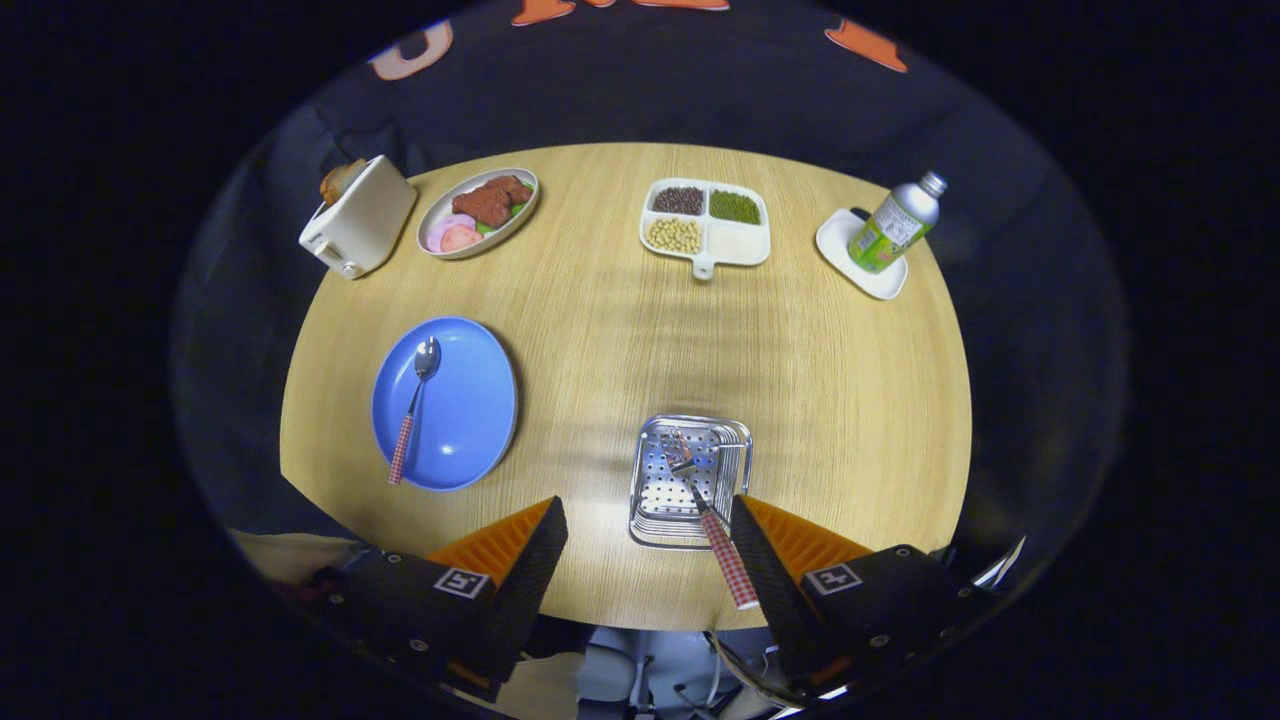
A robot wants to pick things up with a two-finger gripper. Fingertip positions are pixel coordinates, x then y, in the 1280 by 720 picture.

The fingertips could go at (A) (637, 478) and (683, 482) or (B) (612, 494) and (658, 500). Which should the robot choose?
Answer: B

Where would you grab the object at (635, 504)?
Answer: [[608, 488], [663, 495]]

